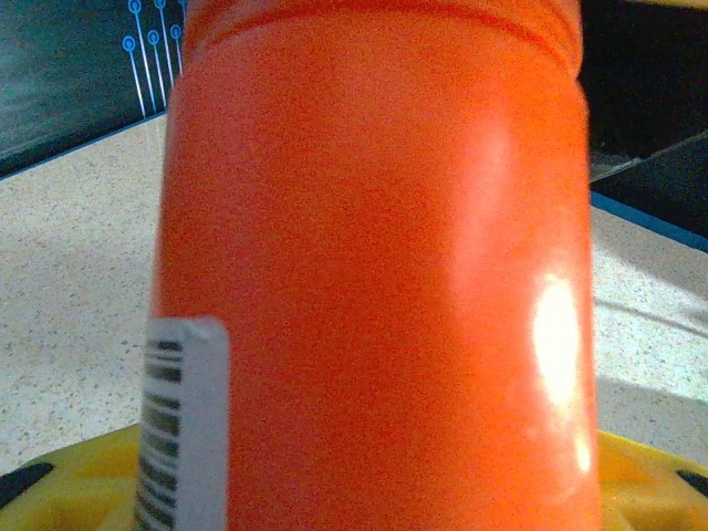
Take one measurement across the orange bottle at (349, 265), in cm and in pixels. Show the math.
Real size ≈ 5.7 cm
Edges: (156, 265), (590, 265)
Size in pixels = 590 - 156 = 434 px
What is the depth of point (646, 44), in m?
0.09
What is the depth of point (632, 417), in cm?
35.3
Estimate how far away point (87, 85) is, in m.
0.50
